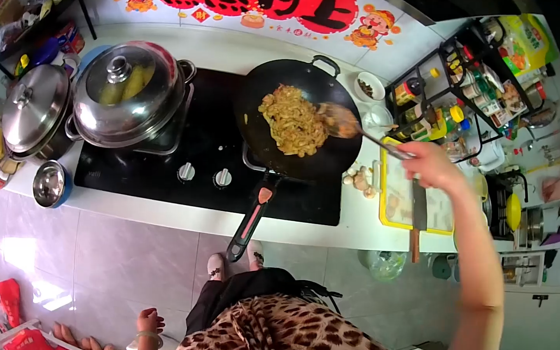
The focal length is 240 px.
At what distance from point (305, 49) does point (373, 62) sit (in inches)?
9.56

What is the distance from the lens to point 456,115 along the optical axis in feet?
1.995

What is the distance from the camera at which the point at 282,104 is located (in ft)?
1.926

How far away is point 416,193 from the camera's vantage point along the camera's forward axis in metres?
0.718

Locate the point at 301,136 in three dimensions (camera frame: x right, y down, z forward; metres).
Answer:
(0.053, -0.095, 0.592)

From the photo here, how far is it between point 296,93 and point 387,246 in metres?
0.531

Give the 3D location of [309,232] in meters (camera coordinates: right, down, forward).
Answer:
(0.079, 0.149, 0.615)

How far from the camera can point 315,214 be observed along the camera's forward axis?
62.9cm

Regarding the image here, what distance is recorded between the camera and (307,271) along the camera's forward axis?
1458 mm

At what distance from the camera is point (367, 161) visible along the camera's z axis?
0.730 meters

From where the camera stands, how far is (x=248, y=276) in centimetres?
47.8

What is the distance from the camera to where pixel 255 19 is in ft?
1.967

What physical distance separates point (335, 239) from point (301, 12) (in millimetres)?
650

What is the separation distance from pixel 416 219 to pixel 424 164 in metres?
0.460

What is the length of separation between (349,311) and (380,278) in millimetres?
1033

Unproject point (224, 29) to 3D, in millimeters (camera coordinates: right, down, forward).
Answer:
(-168, -472, 647)

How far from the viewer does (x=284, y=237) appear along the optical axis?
1.992ft

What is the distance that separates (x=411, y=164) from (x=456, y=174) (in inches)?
3.80
